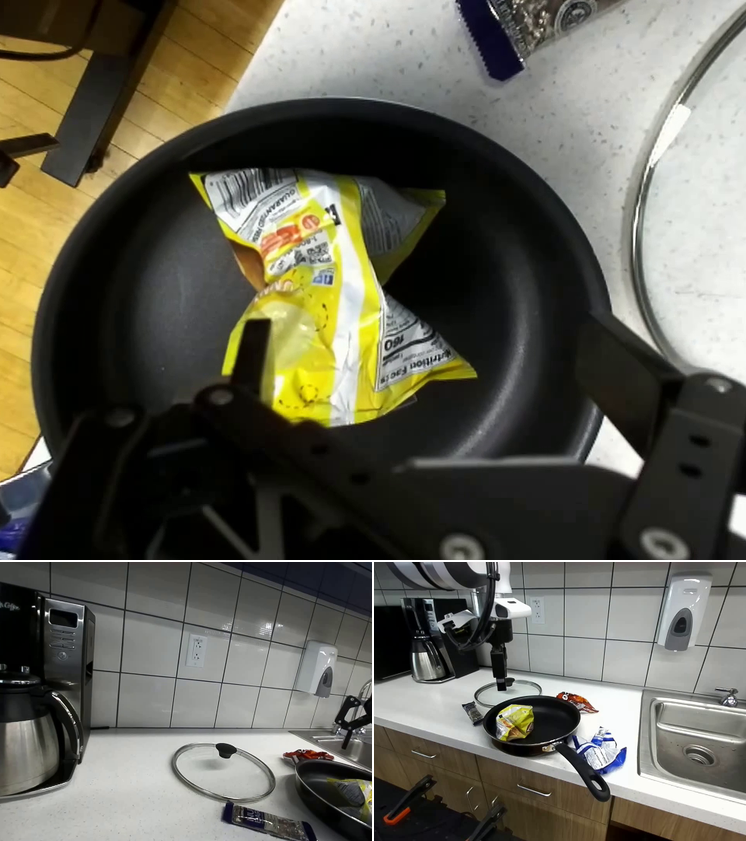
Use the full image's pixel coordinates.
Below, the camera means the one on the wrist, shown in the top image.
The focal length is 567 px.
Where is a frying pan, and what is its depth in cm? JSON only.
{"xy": [168, 295], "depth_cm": 31.0}
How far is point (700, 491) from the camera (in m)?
0.077
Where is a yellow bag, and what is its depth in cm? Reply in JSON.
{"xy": [335, 311], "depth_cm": 23.6}
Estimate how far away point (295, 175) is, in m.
0.253
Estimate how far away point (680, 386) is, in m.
0.118
